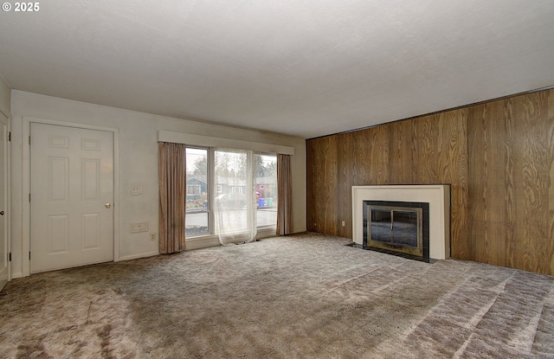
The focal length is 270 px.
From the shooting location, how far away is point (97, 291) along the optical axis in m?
2.99

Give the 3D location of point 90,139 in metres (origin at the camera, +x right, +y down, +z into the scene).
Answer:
(-2.80, -0.60, 4.00)

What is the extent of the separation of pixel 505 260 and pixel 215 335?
4064mm

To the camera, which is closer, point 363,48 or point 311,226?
point 363,48

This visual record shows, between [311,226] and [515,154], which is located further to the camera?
[311,226]

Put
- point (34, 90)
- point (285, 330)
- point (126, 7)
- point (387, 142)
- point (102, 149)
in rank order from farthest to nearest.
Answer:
point (387, 142)
point (102, 149)
point (34, 90)
point (285, 330)
point (126, 7)

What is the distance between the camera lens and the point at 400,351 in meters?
1.90

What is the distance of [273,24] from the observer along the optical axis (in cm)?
204

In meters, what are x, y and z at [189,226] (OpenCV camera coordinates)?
(-1.66, 0.88, 5.03)

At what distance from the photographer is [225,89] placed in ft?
11.1

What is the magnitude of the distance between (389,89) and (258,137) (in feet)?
10.3

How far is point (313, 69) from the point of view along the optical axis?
2.83 m

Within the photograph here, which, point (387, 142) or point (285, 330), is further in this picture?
point (387, 142)

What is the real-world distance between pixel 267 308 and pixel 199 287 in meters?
0.98

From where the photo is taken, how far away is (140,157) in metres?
4.45

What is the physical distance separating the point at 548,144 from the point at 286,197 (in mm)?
4458

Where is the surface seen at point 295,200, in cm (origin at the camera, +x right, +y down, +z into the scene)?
(47, 52, 669)

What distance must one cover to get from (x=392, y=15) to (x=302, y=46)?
29.3 inches

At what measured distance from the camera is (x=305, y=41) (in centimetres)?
229

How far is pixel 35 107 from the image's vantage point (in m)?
3.57

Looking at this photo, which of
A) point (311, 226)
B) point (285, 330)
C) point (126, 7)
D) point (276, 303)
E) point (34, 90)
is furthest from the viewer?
point (311, 226)

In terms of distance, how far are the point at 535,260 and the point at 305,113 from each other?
12.5ft

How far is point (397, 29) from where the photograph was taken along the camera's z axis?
2123 millimetres
